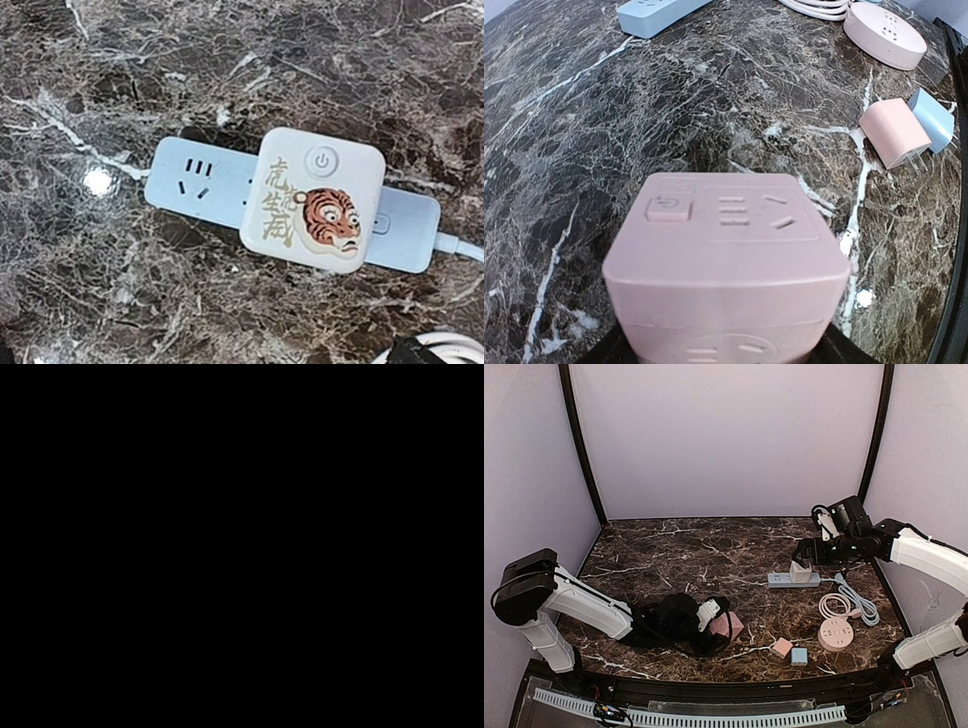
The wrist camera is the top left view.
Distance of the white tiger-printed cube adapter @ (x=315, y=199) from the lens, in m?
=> 0.181 metres
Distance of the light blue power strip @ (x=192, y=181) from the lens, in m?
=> 0.260 metres
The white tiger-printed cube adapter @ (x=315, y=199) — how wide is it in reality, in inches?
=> 2.1 inches
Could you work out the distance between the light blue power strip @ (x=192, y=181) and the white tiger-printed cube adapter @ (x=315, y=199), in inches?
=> 3.7 inches
